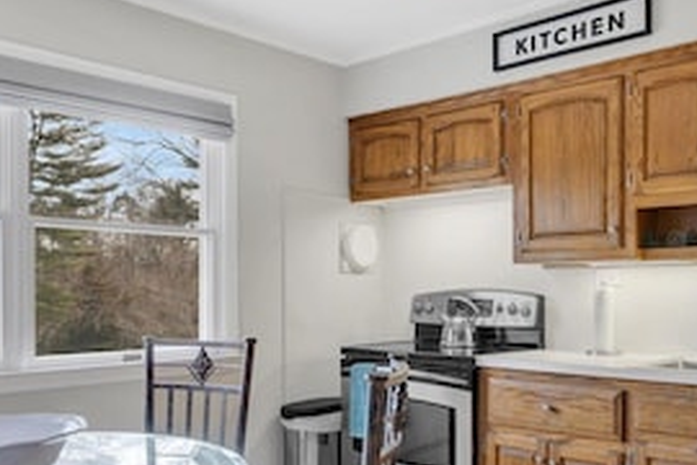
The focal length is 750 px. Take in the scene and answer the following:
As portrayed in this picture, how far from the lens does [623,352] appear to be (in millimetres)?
3449

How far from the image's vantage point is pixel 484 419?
3299 millimetres

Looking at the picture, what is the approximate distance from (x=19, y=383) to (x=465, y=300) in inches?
83.0

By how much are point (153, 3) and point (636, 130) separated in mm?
2172

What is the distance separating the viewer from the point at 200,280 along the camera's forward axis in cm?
371

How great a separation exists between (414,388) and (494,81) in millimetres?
1530

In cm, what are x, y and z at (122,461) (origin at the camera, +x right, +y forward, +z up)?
(-59, 191, -60)

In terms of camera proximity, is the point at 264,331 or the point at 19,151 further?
the point at 264,331

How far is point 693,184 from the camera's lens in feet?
9.86

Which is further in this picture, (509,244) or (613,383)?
(509,244)

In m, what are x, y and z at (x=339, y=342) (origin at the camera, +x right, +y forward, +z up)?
(-0.05, 4.24, -0.64)

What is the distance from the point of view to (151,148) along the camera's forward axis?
357 centimetres

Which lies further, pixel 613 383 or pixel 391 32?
pixel 391 32

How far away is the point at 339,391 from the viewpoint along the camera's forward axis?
4.21 m

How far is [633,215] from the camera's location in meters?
3.17

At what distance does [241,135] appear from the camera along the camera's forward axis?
3837mm

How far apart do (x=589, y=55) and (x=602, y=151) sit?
43cm

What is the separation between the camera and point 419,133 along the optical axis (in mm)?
4042

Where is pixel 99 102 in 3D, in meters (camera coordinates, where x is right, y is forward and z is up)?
(-1.05, 3.25, 0.53)

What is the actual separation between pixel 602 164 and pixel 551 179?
10.0 inches

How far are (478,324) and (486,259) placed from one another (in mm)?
402
